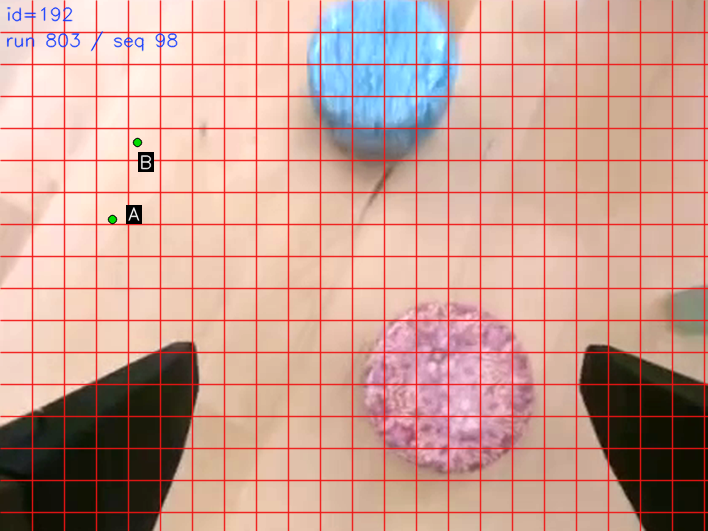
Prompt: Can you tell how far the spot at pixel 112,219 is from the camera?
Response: 25.3 centimetres

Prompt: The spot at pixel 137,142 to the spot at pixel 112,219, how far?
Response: 3.9 centimetres

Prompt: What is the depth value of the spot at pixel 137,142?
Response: 26.0 centimetres

